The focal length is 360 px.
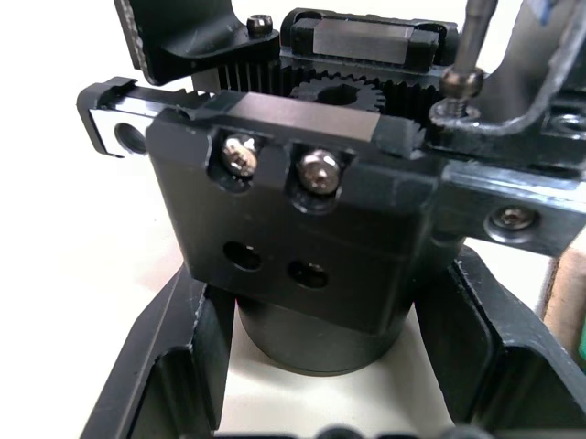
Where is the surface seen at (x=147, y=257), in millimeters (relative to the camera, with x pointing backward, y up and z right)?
(-108, -12, -43)

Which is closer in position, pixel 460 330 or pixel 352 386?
pixel 460 330

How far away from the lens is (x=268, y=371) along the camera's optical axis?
0.09 m

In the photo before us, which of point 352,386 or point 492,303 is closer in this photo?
point 492,303

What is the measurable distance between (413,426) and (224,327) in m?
0.05

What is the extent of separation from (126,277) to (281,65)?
73 millimetres

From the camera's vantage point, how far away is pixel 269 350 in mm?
83

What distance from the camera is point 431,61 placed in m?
0.07

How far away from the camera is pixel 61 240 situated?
11.3 cm

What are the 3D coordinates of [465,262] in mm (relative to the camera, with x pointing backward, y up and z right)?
(-69, -8, 33)

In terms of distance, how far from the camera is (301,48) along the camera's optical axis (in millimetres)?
69

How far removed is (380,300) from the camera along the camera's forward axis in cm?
5.2

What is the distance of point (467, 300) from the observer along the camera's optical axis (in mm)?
63

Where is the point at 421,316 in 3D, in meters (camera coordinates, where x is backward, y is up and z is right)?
(-0.079, -0.022, 0.029)

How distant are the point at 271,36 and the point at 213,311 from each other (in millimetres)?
55

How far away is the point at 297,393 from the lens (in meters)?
0.08

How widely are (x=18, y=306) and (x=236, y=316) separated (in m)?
0.06

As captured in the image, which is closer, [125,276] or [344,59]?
[344,59]

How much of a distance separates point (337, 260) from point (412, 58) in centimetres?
4.1

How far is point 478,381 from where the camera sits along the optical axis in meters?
0.06
